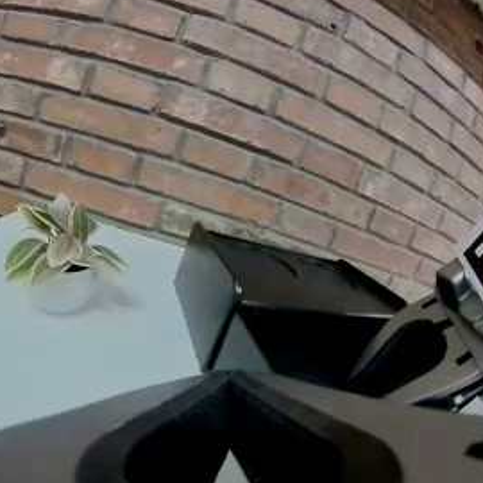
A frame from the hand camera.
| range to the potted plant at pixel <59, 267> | 16.7 centimeters |
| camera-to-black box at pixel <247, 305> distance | 18.4 centimeters |
